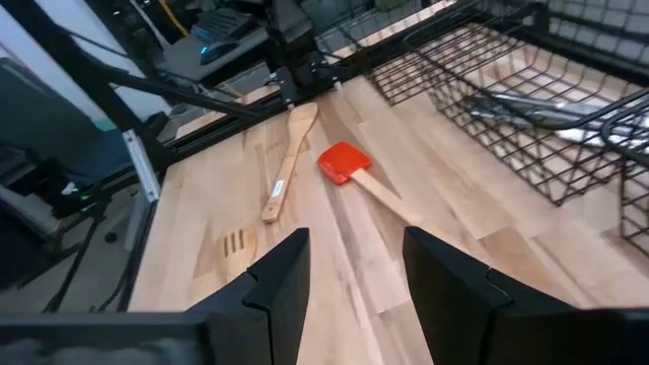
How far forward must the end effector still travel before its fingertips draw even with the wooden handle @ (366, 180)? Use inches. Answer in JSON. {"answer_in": 12.9}
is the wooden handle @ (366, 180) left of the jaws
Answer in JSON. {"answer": false}
